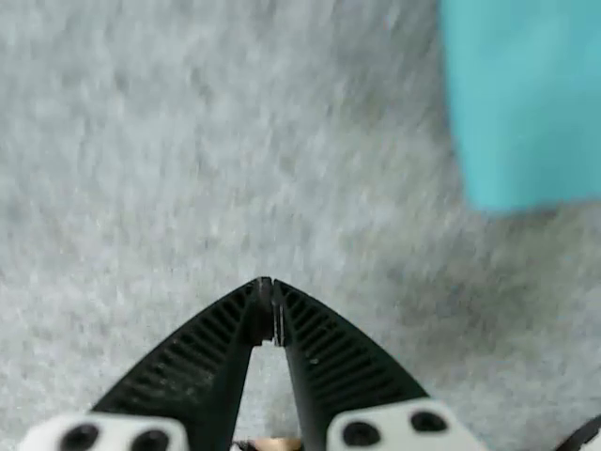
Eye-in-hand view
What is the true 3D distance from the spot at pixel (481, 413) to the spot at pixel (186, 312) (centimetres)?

17.5 centimetres.

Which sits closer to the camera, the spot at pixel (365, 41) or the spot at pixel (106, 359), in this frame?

The spot at pixel (365, 41).

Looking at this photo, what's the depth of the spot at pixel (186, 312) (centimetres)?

21.3 centimetres.

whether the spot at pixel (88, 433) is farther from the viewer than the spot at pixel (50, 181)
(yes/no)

No.

